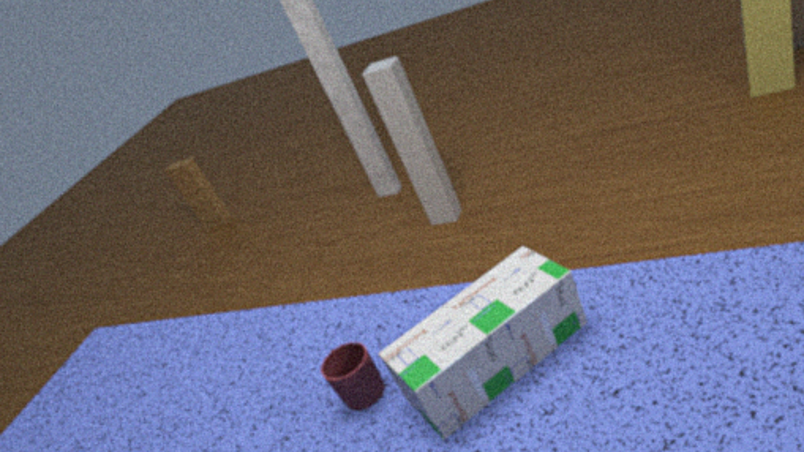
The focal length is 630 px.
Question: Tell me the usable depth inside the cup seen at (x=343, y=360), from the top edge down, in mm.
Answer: 58 mm.

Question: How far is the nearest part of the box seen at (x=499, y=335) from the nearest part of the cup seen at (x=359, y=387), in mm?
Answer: 34 mm.

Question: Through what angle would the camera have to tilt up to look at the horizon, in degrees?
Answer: 29°.

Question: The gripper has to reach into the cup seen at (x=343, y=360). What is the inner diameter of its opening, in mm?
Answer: 57 mm.

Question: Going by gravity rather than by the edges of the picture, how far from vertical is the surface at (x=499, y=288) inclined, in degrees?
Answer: 90°.

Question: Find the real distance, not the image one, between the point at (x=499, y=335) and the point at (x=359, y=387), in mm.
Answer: 189 mm.

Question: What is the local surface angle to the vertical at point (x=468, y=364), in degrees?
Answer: 1°.

